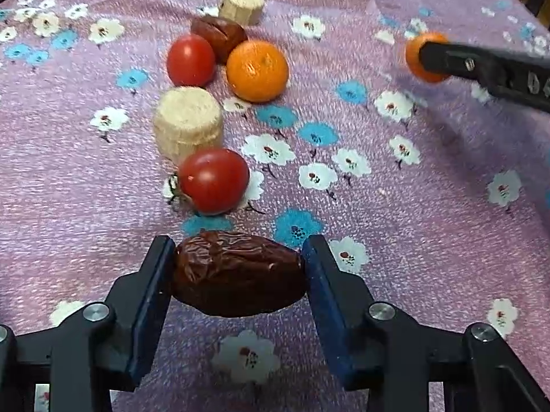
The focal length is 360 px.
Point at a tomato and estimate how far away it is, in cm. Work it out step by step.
Location: (215, 174)
Edges: (193, 153), (236, 205)
Size in the image = sqrt((236 - 193)^2 + (205 - 153)^2) = 67 px
Real size: about 3.0 cm
Distance from the camera = focal length * real size / size in the image = 360 * 3.0 / 67 = 16.1 cm
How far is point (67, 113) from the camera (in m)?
0.19
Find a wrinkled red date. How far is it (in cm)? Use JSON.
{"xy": [231, 275], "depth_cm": 10.1}
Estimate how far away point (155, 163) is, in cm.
17.9
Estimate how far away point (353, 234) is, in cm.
16.2
